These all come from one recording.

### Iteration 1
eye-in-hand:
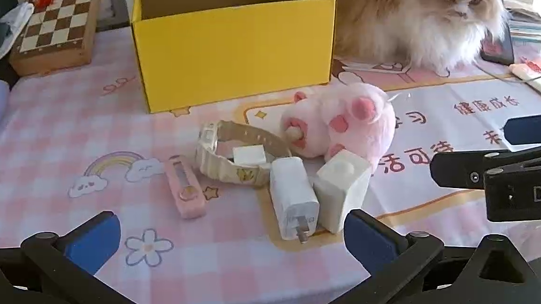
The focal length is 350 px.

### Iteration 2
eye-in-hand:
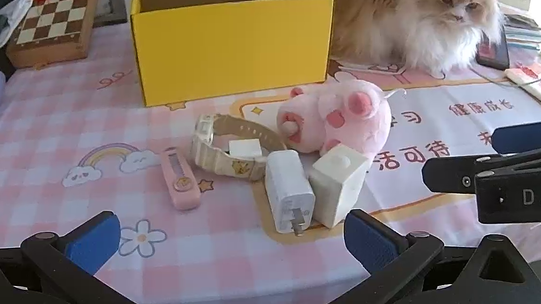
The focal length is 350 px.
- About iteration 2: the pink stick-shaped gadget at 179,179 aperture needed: 1.0 inches
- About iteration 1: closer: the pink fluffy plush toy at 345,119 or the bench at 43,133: the pink fluffy plush toy
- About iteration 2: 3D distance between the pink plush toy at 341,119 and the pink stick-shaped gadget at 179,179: 5.8 inches
